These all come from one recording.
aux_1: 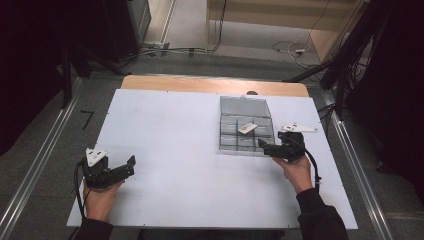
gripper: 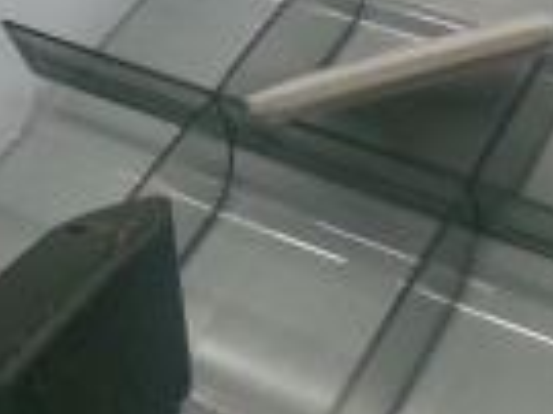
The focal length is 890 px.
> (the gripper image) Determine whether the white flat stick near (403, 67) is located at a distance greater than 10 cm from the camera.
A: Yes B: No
A
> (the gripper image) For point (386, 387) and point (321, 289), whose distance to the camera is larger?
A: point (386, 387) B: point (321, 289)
B
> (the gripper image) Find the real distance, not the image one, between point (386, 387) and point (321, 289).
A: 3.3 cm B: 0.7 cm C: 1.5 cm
A
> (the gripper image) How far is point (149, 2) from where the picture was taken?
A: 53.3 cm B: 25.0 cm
B
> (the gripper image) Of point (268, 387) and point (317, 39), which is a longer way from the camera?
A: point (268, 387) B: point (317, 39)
B
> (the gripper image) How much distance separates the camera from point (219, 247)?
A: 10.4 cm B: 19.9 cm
B
